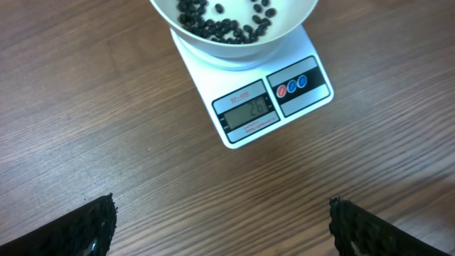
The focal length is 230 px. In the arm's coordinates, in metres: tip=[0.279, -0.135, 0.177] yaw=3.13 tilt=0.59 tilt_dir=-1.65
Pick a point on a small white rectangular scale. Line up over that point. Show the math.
Small white rectangular scale: at (257, 98)
Where the gripper would land: (219, 176)
Offset right in the image ≈ 0.043 m
Offset up in the image ≈ 0.093 m
Image right, in the arm's axes = (cos(yaw), sin(yaw)) = (cos(3.13), sin(3.13)) = (-1.000, 0.012)
Image up, in the arm's axes = (-sin(yaw), cos(yaw)) = (-0.012, -1.000)
Move = offset right × image right + offset up × image up = 0.043 × (-1.000, 0.012) + 0.093 × (-0.012, -1.000) = (-0.044, -0.092) m
Target = tip + move = (0.279, -0.135) + (-0.044, -0.092) = (0.235, -0.227) m
Distance to move = √((-0.044)² + (-0.092)²) = 0.102 m
Lined up already (within 0.02 m)? 0.102 ≥ 0.02, so no
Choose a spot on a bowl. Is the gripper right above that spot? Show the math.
Bowl: at (294, 10)
Where the gripper would land: (219, 176)
Offset right in the image ≈ 0.073 m
Offset up in the image ≈ 0.172 m
Image right, in the arm's axes = (cos(yaw), sin(yaw)) = (cos(3.13), sin(3.13)) = (-1.000, 0.012)
Image up, in the arm's axes = (-sin(yaw), cos(yaw)) = (-0.012, -1.000)
Move = offset right × image right + offset up × image up = 0.073 × (-1.000, 0.012) + 0.172 × (-0.012, -1.000) = (-0.075, -0.171) m
Target = tip + move = (0.279, -0.135) + (-0.075, -0.171) = (0.204, -0.306) m
Distance to move = √((-0.075)² + (-0.171)²) = 0.187 m
Lined up (within 0.02 m)? 0.187 ≥ 0.02, so no
